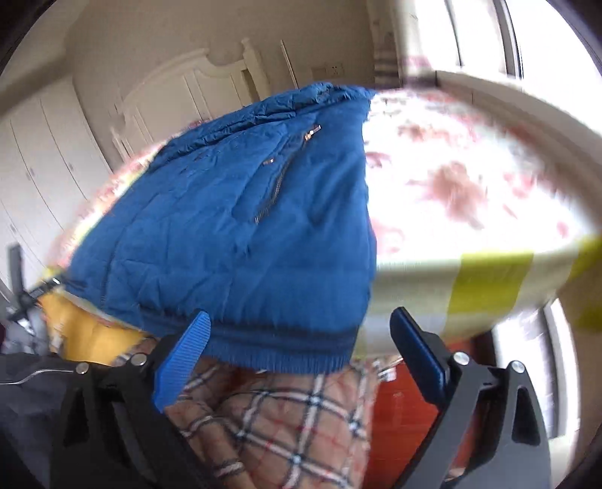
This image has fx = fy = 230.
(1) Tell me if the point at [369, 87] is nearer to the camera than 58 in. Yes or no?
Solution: Yes
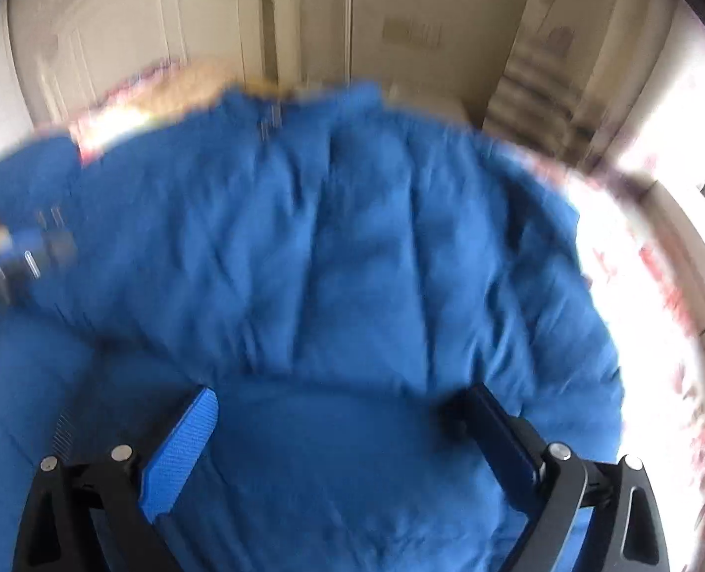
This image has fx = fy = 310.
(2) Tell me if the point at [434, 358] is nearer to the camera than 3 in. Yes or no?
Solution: No
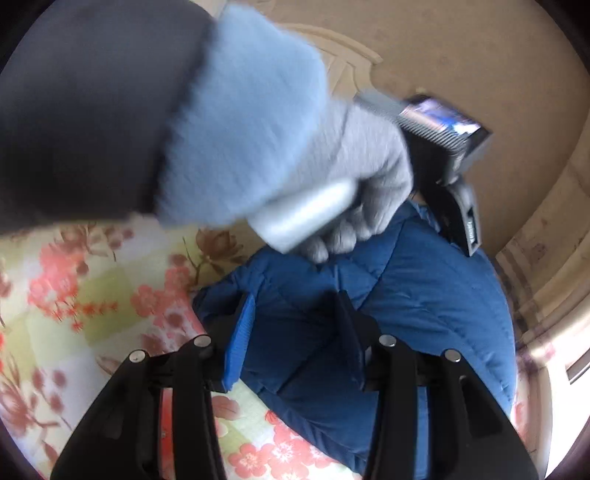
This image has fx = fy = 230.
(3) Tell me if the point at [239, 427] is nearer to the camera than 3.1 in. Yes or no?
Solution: No
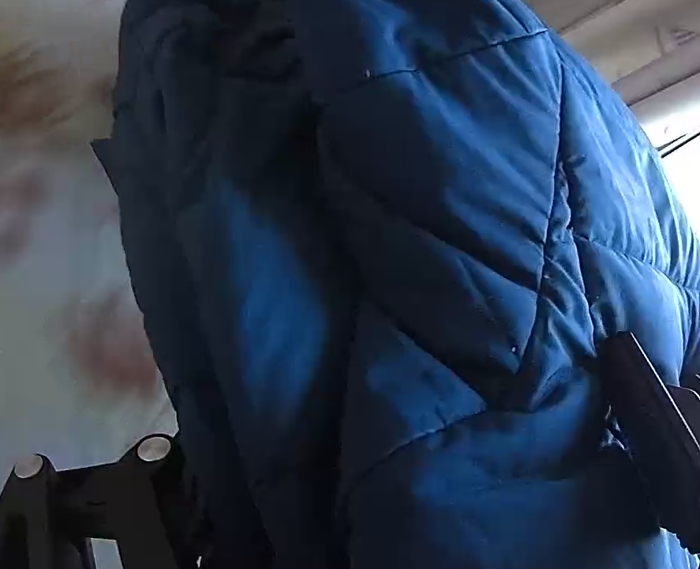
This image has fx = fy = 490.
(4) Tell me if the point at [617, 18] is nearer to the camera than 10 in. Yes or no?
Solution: No
